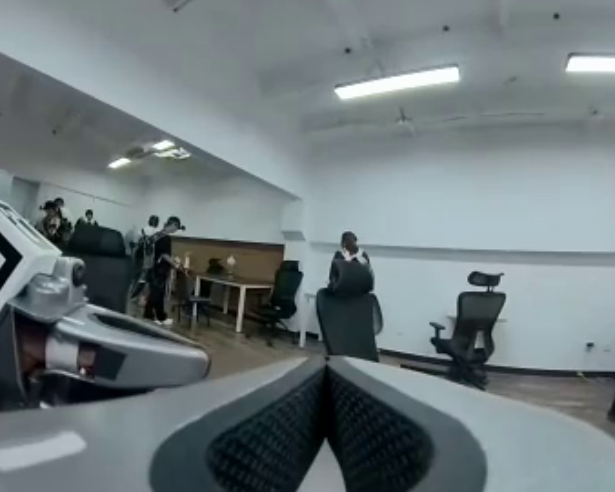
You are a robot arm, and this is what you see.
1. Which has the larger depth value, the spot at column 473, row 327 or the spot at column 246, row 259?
the spot at column 246, row 259
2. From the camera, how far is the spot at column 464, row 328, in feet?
roughly 7.3 feet
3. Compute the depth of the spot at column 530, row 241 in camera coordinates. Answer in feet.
roughly 8.5 feet
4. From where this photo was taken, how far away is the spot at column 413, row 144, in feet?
roughly 11.2 feet
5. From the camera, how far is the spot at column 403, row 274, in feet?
roughly 11.3 feet
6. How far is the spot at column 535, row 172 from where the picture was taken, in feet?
roughly 8.4 feet
